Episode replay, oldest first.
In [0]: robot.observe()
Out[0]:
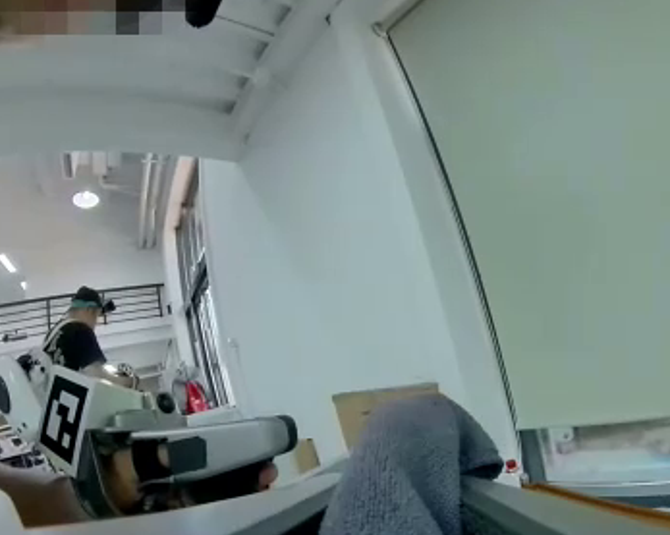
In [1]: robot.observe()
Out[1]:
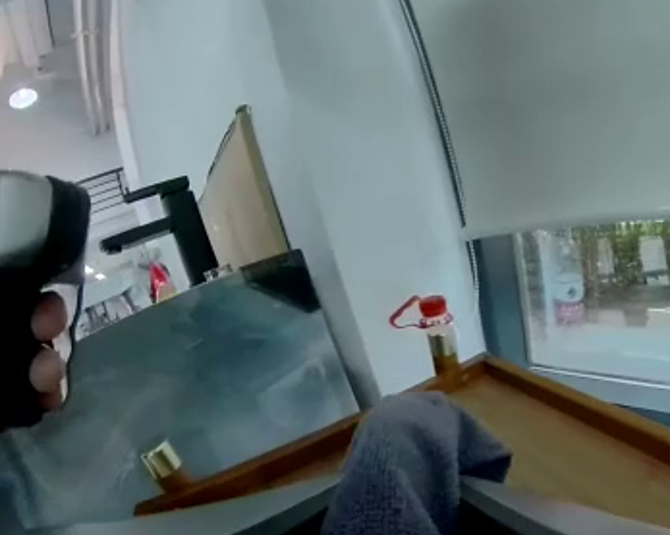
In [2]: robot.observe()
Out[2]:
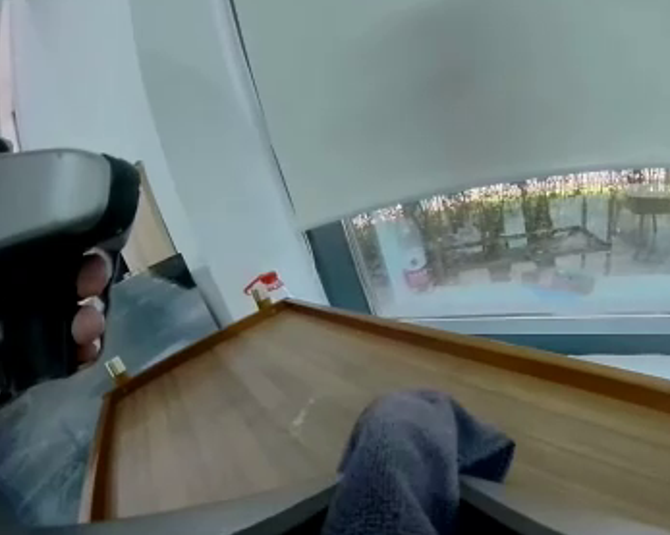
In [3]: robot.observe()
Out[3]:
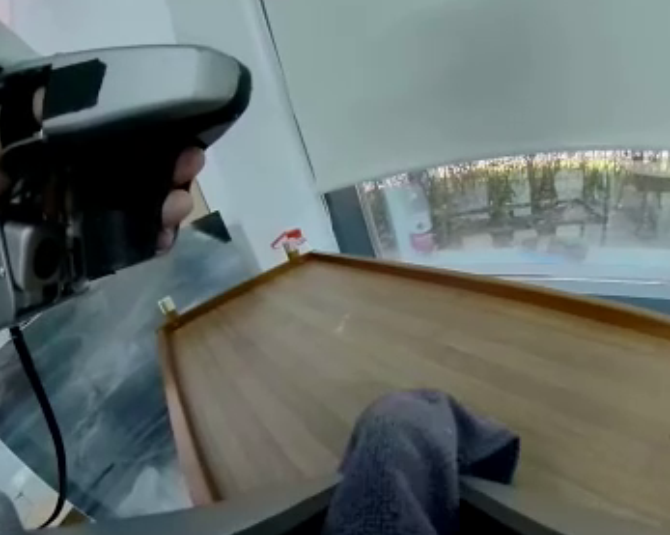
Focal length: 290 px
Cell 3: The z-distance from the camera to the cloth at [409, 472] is 71 mm.
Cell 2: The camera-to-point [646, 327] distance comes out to 361 mm.
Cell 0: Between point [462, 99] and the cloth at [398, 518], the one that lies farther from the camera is point [462, 99].
